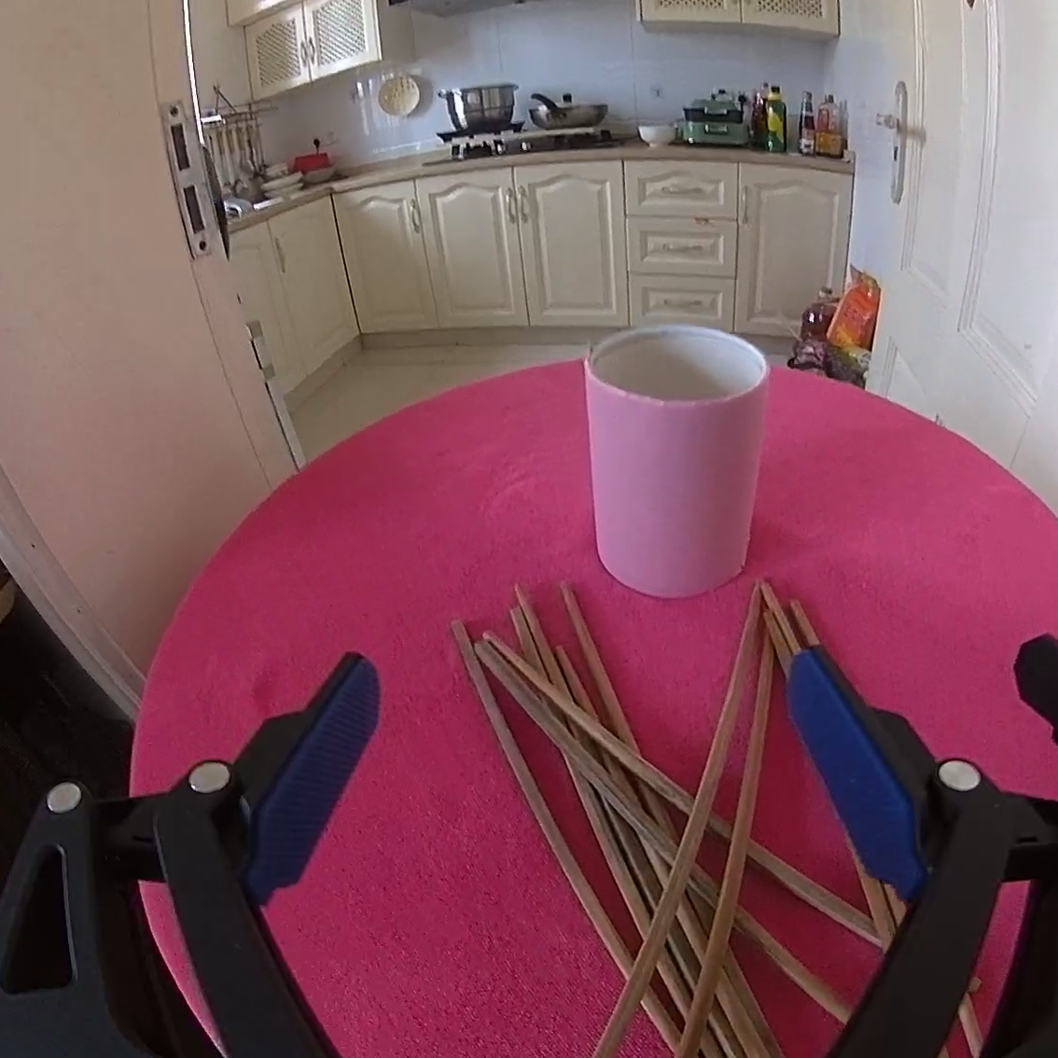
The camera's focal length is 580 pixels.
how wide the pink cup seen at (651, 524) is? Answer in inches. About 2.9 in, judging by the image.
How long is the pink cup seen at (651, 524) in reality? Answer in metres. My estimate is 0.132 m.
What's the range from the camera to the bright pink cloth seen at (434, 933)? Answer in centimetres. It's 15.5 cm away.
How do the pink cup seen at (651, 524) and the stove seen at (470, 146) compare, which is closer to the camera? The pink cup is closer.
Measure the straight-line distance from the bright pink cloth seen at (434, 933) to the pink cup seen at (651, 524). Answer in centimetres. 19.1 cm
